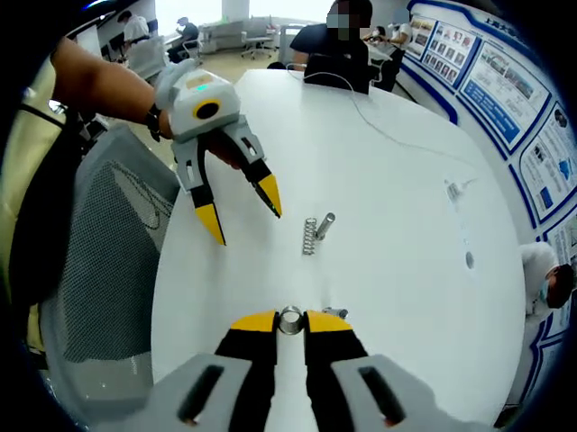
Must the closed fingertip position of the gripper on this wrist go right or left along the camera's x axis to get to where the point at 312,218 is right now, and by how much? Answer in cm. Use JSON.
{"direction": "right", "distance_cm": 2.6}

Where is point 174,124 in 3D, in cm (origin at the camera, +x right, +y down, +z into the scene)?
(-11.2, -9.3, 13.8)

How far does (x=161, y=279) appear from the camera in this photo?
0.217 metres

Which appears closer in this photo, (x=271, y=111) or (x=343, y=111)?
(x=271, y=111)

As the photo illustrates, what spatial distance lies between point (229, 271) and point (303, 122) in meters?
0.342

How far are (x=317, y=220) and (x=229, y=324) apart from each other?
7.59 inches

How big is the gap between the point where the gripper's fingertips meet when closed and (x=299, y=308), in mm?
110

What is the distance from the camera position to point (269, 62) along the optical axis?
237.3 cm

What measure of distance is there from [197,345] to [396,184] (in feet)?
1.416

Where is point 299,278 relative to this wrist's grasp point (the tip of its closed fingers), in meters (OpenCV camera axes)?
(0.006, 0.013, 0.116)

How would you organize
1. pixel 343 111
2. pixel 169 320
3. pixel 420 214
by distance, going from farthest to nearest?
pixel 343 111
pixel 420 214
pixel 169 320

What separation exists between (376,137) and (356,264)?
0.322m

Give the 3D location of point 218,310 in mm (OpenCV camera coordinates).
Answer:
(-93, 114, 212)

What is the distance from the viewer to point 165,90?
0.113 metres

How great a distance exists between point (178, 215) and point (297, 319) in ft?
0.808

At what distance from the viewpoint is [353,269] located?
10.00 inches

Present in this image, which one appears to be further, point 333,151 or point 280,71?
point 280,71

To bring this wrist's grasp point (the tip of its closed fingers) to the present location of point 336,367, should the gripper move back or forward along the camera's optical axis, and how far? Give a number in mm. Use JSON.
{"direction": "back", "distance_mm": 75}

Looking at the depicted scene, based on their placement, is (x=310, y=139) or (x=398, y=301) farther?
(x=310, y=139)

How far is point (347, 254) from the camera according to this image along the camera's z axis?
263 millimetres

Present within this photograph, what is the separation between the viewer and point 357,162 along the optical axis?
0.346 m

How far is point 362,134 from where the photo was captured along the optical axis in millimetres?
393

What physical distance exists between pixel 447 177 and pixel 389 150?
20.5 cm

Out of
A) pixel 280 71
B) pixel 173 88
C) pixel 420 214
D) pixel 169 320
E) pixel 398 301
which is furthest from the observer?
pixel 280 71

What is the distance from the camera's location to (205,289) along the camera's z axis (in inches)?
8.70

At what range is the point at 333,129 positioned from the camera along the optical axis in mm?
387

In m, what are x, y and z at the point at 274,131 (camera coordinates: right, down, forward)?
(-0.036, -0.187, 0.362)
